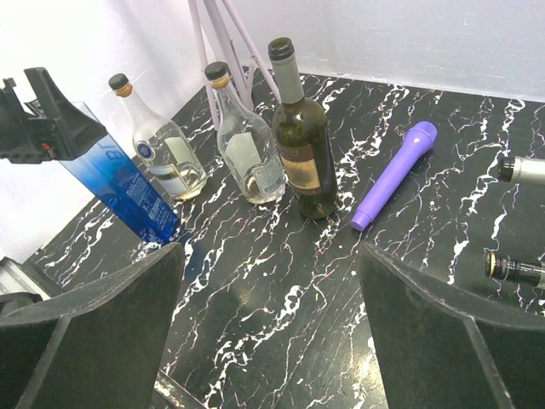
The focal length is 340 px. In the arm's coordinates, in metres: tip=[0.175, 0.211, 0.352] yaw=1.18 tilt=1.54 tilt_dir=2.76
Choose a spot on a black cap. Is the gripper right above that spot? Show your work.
Black cap: pixel (281, 47)
Spot straight below the gripper: (345, 392)
Offset right in the picture ≈ -0.003 m
Offset up in the picture ≈ 0.279 m
Picture right, in the arm's axes = (cos(yaw), sin(yaw)) = (cos(1.18), sin(1.18)) = (0.381, 0.925)
Picture up, in the arm's axes = (-sin(yaw), cos(yaw)) = (-0.925, 0.381)
Move = offset right × picture right + offset up × picture up = -0.003 × (0.381, 0.925) + 0.279 × (-0.925, 0.381) = (-0.259, 0.104) m
Goal = tip + move = (0.175, 0.211) + (-0.259, 0.104) = (-0.084, 0.315) m
Distance to move = √((-0.259)² + 0.104²) = 0.279 m
Lined up (within 0.02 m)? 0.279 ≥ 0.02, so no
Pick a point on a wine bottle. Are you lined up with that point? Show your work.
Wine bottle: pixel (300, 123)
Spot straight below the gripper: (345, 392)
Offset right in the picture ≈ -0.002 m
Offset up in the picture ≈ 0.265 m
Picture right, in the arm's axes = (cos(yaw), sin(yaw)) = (cos(1.18), sin(1.18)) = (0.381, 0.925)
Picture up, in the arm's axes = (-sin(yaw), cos(yaw)) = (-0.925, 0.381)
Move = offset right × picture right + offset up × picture up = -0.002 × (0.381, 0.925) + 0.265 × (-0.925, 0.381) = (-0.246, 0.099) m
Goal = tip + move = (0.175, 0.211) + (-0.246, 0.099) = (-0.071, 0.310) m
Distance to move = √((-0.246)² + 0.099²) = 0.265 m
Lined up (within 0.02 m)? 0.265 ≥ 0.02, so no
